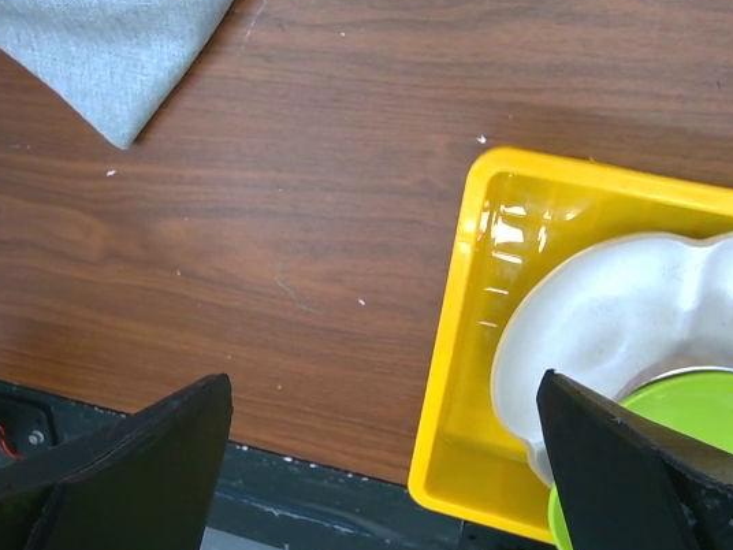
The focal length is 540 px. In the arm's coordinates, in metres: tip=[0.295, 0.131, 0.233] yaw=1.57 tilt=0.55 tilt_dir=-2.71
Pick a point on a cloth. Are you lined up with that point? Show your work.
Cloth: at (111, 44)
Going straight down, the gripper lands at: (459, 242)
Gap right in the image ≈ -0.245 m
Gap up in the image ≈ 0.107 m
Image right, in the arm's axes = (cos(yaw), sin(yaw)) = (cos(1.57), sin(1.57)) = (0.001, 1.000)
Image up, in the arm's axes = (-sin(yaw), cos(yaw)) = (-1.000, 0.001)
Move = gap right × image right + gap up × image up = -0.245 × (0.001, 1.000) + 0.107 × (-1.000, 0.001) = (-0.107, -0.245) m
Goal = tip + move = (0.295, 0.131) + (-0.107, -0.245) = (0.188, -0.114) m
Length of the move = √((-0.107)² + (-0.245)²) = 0.267 m
Lined up (within 0.02 m)? 0.267 ≥ 0.02, so no
